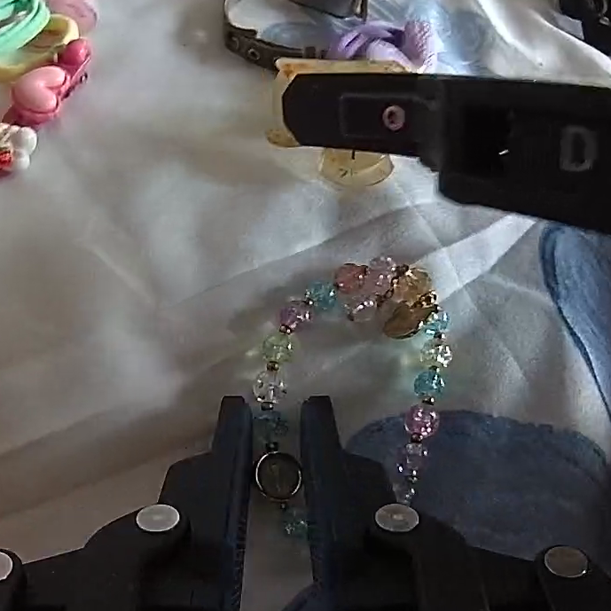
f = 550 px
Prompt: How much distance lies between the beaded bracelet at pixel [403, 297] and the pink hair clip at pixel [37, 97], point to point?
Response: 12.4 cm.

